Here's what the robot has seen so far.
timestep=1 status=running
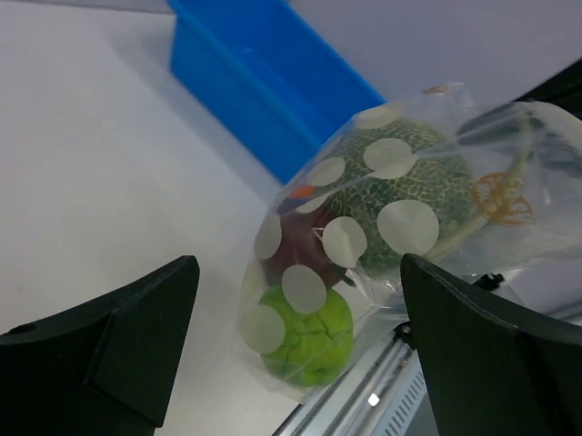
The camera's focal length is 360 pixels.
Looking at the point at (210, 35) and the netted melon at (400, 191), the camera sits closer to the netted melon at (400, 191).
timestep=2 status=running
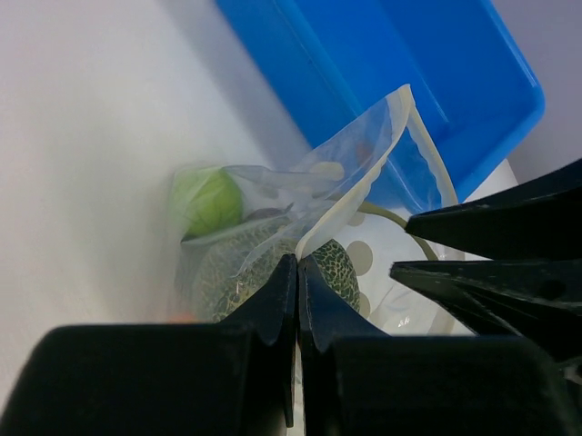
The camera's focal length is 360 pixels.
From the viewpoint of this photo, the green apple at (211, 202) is 33.2 centimetres away.
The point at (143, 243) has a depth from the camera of 33.6 centimetres.
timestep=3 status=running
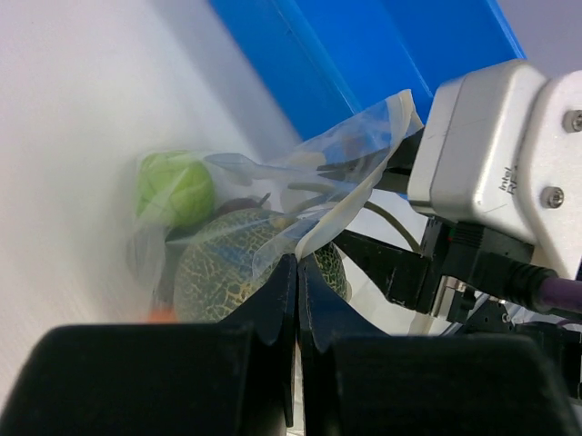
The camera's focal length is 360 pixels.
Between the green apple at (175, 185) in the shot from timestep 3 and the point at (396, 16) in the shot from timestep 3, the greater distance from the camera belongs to the point at (396, 16) in the shot from timestep 3.
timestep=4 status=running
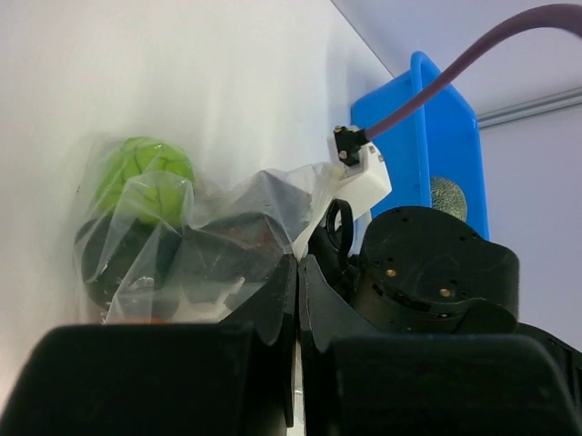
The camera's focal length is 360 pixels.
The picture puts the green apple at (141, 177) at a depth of 28.8 centimetres.
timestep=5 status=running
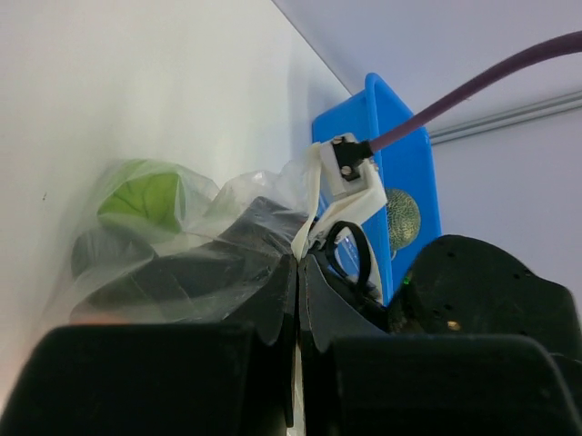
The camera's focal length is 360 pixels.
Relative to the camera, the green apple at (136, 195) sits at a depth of 29.7 centimetres.
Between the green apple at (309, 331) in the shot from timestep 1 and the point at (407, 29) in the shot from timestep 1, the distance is 78.2 centimetres.
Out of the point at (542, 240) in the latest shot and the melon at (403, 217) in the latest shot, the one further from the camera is the point at (542, 240) in the latest shot.
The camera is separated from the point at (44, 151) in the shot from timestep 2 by 31.6 centimetres.
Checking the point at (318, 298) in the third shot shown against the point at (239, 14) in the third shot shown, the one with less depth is the point at (318, 298) in the third shot shown.
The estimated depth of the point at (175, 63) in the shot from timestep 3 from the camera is 36.3 centimetres.
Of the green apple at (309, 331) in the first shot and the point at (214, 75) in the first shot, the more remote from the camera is the point at (214, 75) in the first shot.
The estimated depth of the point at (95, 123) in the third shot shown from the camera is 31.9 centimetres.
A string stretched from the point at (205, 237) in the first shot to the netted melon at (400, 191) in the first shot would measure 34.3 centimetres.
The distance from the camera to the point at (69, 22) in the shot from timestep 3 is 32.2 centimetres.
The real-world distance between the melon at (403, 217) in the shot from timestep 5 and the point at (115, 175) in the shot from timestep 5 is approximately 43.7 centimetres.
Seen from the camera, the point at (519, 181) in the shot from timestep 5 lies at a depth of 80.3 centimetres.
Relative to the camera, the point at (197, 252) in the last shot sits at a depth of 21.6 centimetres.
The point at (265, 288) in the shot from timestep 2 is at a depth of 10.5 centimetres.
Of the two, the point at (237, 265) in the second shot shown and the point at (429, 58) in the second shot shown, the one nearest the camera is the point at (237, 265) in the second shot shown.
